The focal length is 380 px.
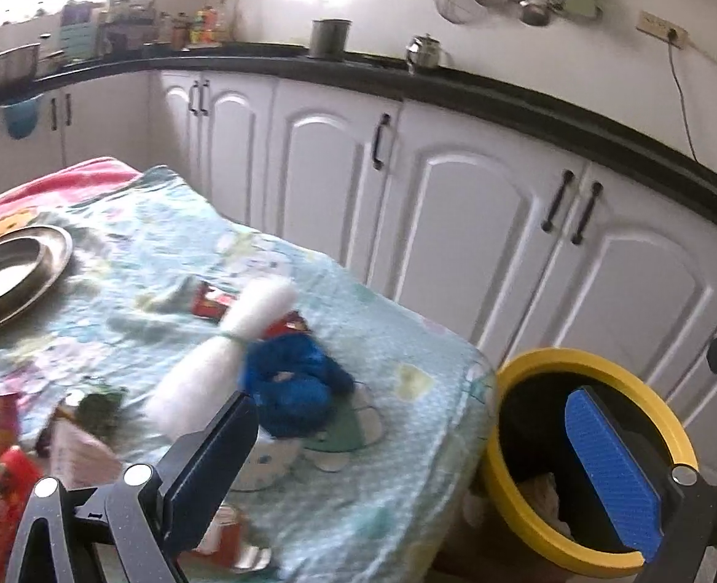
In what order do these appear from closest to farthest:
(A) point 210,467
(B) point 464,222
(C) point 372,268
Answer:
(A) point 210,467 < (B) point 464,222 < (C) point 372,268

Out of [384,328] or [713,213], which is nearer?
[384,328]

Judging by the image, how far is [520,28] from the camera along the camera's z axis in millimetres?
928

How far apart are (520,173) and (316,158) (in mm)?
514

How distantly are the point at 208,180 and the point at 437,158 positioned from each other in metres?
0.89

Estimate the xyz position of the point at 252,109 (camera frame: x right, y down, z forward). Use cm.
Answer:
(-32.4, -52.5, 98.9)

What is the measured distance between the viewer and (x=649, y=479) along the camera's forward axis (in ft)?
0.19

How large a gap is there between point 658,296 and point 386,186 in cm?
63.0

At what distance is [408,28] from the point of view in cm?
114.1

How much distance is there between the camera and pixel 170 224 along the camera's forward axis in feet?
1.35

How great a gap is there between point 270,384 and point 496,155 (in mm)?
625

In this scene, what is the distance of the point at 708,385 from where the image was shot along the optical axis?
53.2 cm

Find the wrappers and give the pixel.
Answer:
(2, 493)

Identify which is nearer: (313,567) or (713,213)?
(313,567)

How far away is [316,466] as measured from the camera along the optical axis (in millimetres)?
208

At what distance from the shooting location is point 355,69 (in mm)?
740

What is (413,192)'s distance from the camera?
802 mm

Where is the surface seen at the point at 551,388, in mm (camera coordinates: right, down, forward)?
(228, 117, 401)
